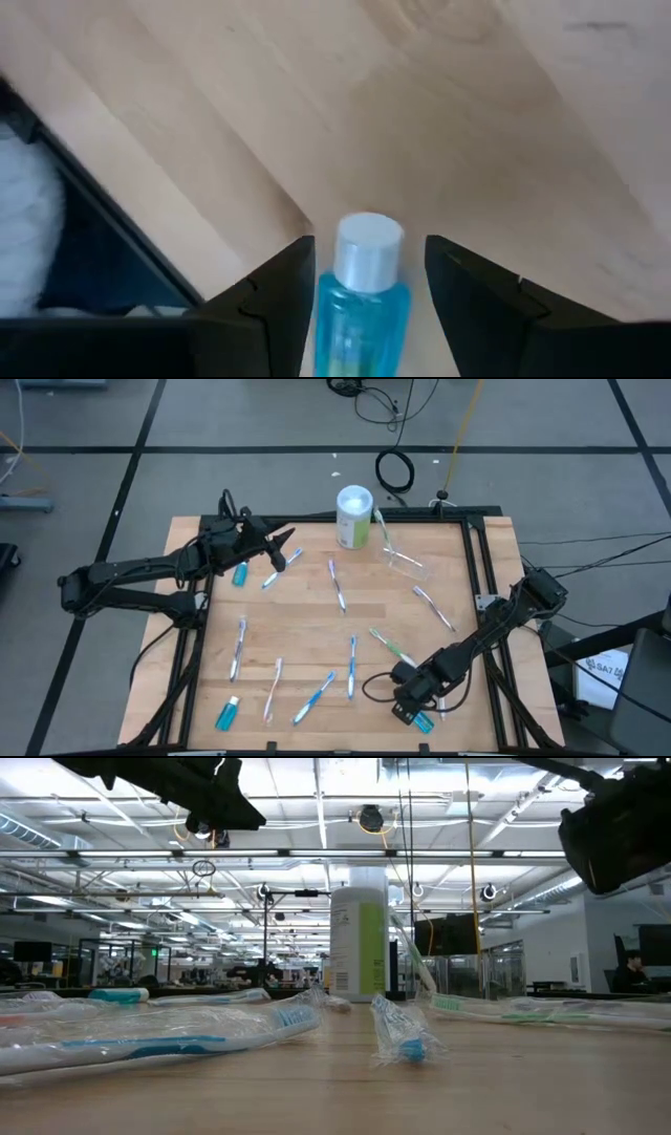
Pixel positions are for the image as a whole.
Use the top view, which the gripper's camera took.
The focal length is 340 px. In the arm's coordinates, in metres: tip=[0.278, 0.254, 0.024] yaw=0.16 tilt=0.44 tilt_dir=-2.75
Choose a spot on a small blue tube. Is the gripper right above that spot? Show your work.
Small blue tube: pixel (359, 283)
Spot straight below the gripper: (369, 247)
Offset right in the image ≈ -0.002 m
Offset up in the image ≈ -0.012 m
Image right, in the arm's axes = (cos(yaw), sin(yaw)) = (cos(0.16), sin(0.16)) = (0.987, 0.159)
Image up, in the arm's axes = (-sin(yaw), cos(yaw)) = (-0.159, 0.987)
Move = offset right × image right + offset up × image up = -0.002 × (0.987, 0.159) + (-0.012) × (-0.159, 0.987) = (0.000, -0.012) m
New position = tip + move = (0.278, 0.254) + (0.000, -0.012) = (0.278, 0.242) m
Distance to move = √(0.000² + (-0.012)²) = 0.012 m
Lined up (within 0.02 m)? 0.012 < 0.02, so yes
